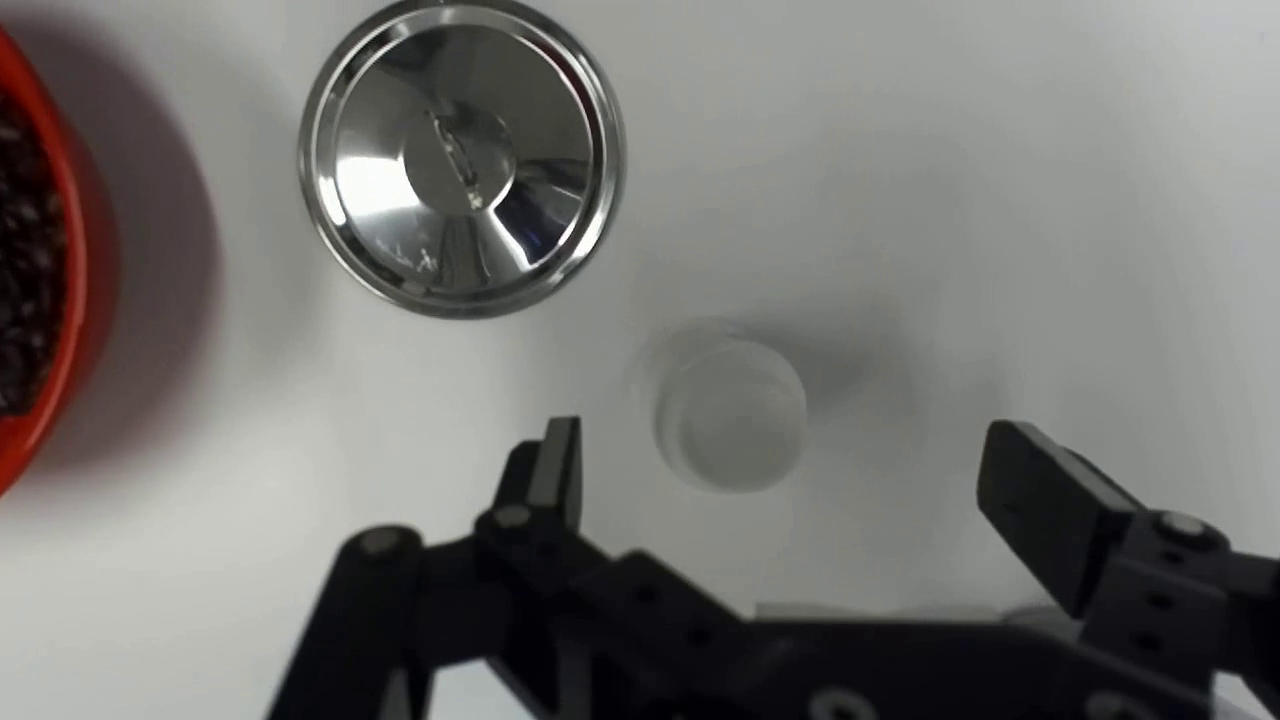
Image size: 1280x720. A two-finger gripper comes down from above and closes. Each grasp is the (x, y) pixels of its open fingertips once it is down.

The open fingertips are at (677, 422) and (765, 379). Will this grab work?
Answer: No

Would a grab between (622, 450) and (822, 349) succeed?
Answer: Yes

